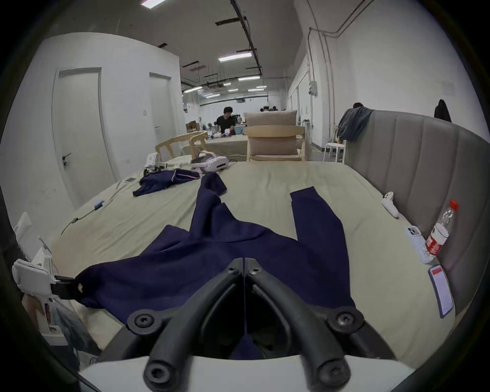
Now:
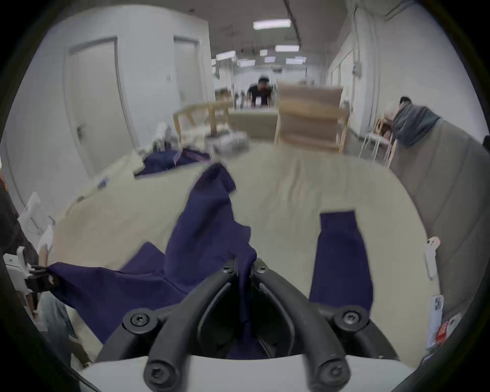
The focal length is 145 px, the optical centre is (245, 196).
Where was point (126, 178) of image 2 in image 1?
[123, 198]
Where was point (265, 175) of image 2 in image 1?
[246, 181]
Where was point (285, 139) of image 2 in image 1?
[256, 159]
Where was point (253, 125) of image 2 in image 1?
[225, 152]
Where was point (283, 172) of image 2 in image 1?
[259, 177]
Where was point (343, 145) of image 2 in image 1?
[304, 155]
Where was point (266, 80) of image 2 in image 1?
[230, 110]
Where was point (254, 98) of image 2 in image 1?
[222, 129]
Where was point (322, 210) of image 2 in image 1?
[291, 191]
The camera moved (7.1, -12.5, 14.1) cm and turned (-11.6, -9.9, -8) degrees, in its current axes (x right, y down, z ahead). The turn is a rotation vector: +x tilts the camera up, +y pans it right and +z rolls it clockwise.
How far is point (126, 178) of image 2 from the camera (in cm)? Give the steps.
Same point in image 1: (123, 198)
Lens distortion: too large to triangulate
Estimated depth ≈ 63.4 cm
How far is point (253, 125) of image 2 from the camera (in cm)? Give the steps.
Same point in image 1: (225, 152)
Lens distortion: too large to triangulate
Estimated depth ≈ 176.7 cm
